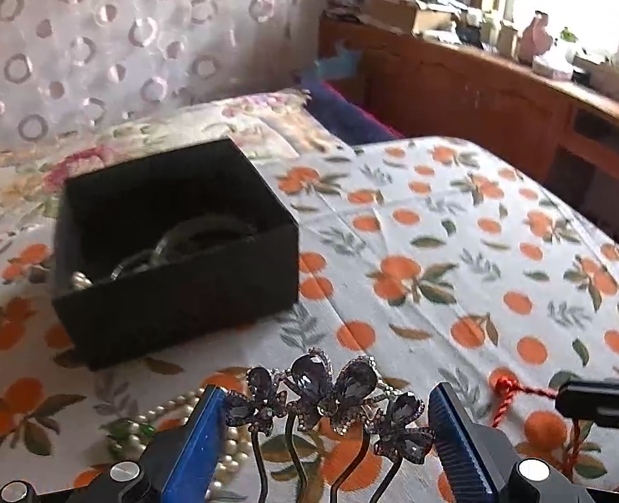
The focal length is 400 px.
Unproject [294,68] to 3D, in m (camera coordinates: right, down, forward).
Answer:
(-0.095, -1.033, 2.111)

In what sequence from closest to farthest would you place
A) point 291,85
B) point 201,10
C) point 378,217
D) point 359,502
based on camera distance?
1. point 359,502
2. point 378,217
3. point 201,10
4. point 291,85

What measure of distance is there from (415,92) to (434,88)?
115 mm

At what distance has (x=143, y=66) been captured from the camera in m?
1.743

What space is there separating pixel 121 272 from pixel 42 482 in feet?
0.449

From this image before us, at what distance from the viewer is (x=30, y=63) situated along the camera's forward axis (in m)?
1.410

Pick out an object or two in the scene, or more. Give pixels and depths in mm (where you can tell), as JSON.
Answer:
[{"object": "black jewelry box", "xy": [172, 249]}, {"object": "wooden cabinet", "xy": [494, 107], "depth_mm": 1295}, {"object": "butterfly hair comb", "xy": [323, 400], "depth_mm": 109}, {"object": "pearl necklace", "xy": [230, 460]}]

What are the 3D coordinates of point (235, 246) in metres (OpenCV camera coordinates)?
(-0.035, -0.003, 0.186)

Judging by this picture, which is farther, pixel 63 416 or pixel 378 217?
pixel 378 217

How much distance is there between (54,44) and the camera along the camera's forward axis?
4.686 feet

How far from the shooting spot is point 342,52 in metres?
1.851

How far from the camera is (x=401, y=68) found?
1642 mm

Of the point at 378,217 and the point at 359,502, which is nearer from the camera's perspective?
the point at 359,502

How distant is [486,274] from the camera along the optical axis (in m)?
0.261

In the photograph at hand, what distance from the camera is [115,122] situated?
1.829m

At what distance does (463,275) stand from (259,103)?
121.8 centimetres

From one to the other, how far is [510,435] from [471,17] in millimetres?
1918

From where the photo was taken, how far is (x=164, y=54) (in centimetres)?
176.1
